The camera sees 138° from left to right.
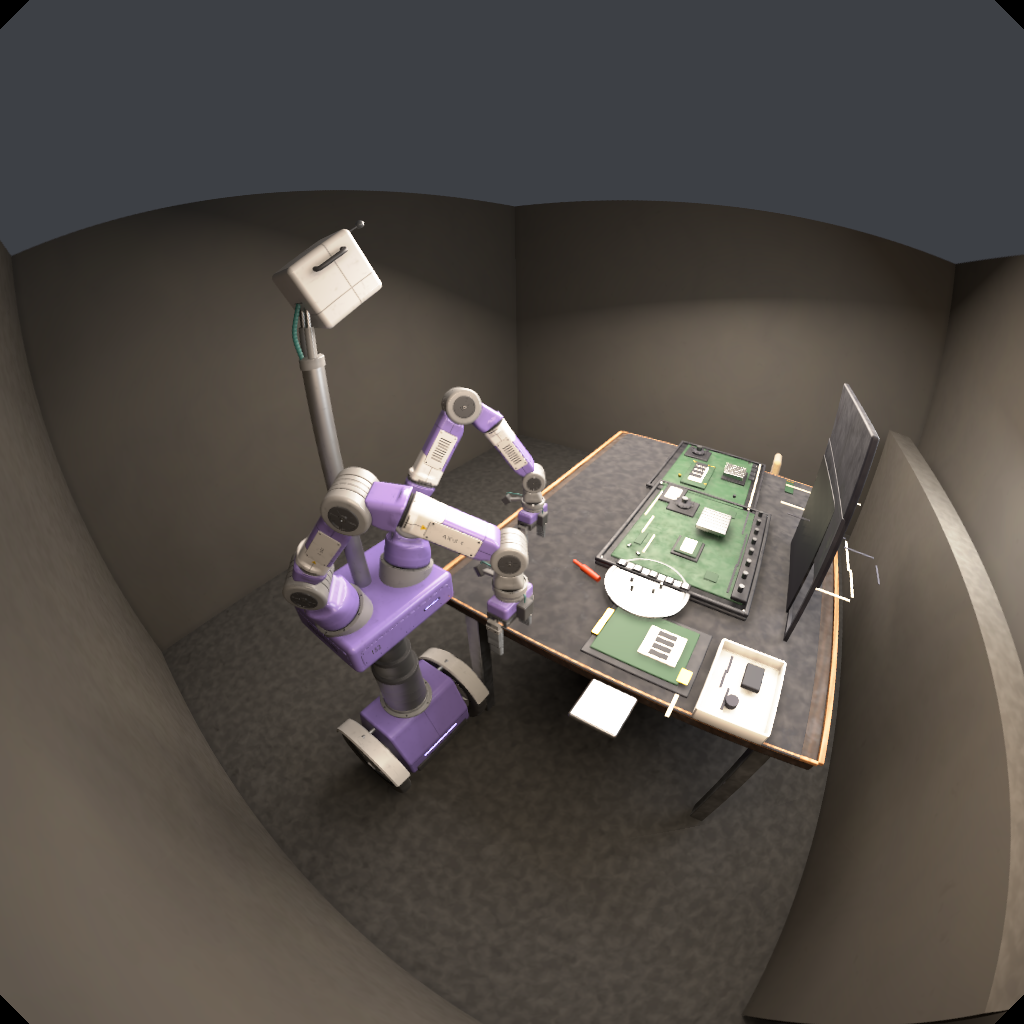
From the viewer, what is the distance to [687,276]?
8.929 ft

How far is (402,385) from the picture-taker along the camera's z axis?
117.13 inches

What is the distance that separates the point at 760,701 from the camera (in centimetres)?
95.5

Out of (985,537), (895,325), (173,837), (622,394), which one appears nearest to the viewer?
(173,837)

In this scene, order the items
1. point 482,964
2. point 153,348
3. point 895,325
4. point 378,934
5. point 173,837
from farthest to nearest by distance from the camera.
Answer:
1. point 895,325
2. point 153,348
3. point 378,934
4. point 482,964
5. point 173,837

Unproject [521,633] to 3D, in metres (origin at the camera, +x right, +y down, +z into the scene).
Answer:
(0.028, 0.364, 1.236)

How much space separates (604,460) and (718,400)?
61.28 inches

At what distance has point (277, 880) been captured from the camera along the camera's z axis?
0.768m

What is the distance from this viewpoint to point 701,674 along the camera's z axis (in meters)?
1.066

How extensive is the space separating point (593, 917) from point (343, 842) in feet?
3.161

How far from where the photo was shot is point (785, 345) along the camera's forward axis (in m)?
2.520

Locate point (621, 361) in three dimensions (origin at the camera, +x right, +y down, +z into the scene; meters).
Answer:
(0.941, -1.294, 3.408)

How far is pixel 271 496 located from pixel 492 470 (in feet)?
6.369

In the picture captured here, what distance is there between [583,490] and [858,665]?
1.695m

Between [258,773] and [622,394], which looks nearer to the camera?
[258,773]

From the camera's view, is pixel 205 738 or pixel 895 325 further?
pixel 895 325

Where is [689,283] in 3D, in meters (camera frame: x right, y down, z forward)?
(1.366, -1.758, 2.741)

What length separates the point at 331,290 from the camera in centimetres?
70.2

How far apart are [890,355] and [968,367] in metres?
0.721

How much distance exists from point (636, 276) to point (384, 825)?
12.601 feet

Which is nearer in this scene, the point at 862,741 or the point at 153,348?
the point at 862,741

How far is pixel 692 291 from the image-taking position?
276.0 cm

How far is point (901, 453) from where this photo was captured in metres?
1.696
